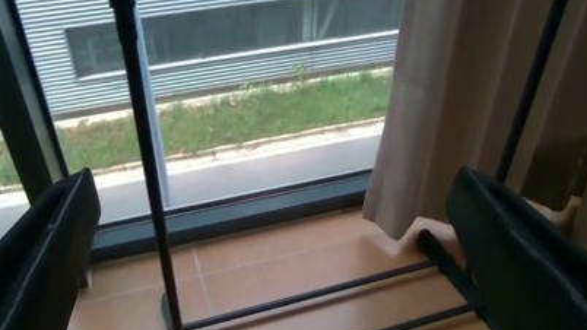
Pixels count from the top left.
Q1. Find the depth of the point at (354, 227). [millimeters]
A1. 1625 mm

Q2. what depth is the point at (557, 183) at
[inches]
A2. 55.9 in

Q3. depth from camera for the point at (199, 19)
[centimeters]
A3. 110.3 cm

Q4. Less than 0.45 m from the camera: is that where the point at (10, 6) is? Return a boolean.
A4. false

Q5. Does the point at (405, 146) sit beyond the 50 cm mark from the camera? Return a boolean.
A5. true

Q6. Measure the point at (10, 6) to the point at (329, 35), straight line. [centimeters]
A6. 72.2 cm

